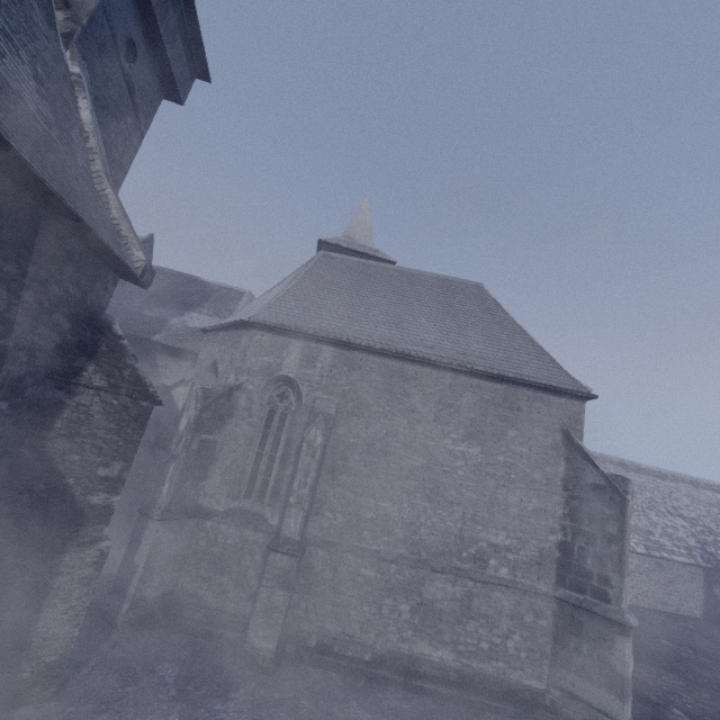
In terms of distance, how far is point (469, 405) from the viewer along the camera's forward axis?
33.3 feet

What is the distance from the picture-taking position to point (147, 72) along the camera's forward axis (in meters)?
9.75

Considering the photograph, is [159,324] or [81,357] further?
[159,324]

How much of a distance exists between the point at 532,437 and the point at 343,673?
24.0 feet

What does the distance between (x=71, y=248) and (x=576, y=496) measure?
11951mm

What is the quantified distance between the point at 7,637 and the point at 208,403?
16.8ft

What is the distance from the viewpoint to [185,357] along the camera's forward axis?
14.9 metres

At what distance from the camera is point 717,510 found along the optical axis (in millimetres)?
27406

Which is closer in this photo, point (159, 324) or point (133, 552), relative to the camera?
point (133, 552)

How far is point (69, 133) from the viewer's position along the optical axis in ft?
20.5

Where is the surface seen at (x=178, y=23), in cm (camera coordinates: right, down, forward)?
(-496, -920, 983)

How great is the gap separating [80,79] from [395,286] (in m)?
9.82

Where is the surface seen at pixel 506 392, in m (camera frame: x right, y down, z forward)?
(4.18, 0.91, 10.25)

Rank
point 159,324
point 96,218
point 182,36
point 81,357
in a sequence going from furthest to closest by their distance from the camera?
point 159,324, point 182,36, point 81,357, point 96,218

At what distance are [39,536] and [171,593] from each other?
14.1 feet

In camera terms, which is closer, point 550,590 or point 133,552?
point 133,552

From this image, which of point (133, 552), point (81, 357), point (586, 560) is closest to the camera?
point (81, 357)

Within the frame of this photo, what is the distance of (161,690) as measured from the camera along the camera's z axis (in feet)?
20.9

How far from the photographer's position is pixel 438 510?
945 cm

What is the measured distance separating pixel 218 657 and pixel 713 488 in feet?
130

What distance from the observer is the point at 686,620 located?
64.8ft

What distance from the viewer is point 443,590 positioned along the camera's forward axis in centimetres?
883

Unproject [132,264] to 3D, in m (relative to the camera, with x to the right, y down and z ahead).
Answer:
(-4.07, -1.70, 6.43)
